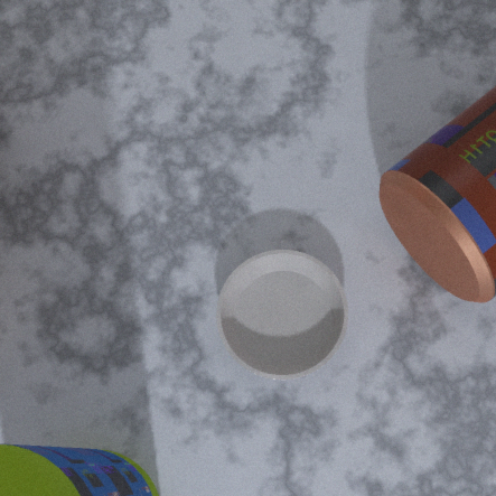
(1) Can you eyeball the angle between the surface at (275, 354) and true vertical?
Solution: 90°
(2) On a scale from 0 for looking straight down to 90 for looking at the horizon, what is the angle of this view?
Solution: 16°
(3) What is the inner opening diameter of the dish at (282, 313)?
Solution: 58 millimeters
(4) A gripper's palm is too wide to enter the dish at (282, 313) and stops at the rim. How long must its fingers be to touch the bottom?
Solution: 13 millimeters
